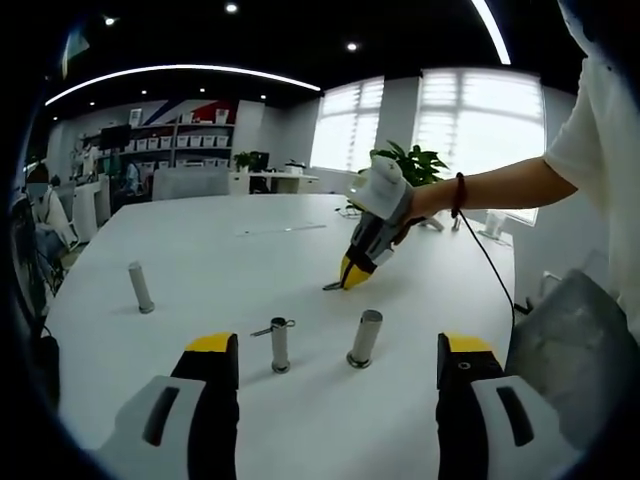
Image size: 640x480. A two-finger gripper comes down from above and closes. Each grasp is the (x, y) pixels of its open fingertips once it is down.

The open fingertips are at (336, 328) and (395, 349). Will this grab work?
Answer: Yes

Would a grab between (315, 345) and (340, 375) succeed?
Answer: No

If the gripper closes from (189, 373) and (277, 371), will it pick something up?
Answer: No

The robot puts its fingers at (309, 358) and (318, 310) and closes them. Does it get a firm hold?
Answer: No

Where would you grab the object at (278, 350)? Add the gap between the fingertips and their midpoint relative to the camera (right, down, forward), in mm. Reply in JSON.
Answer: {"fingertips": [[245, 339], [305, 352]], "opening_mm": 55, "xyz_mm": [-53, 90, 166]}

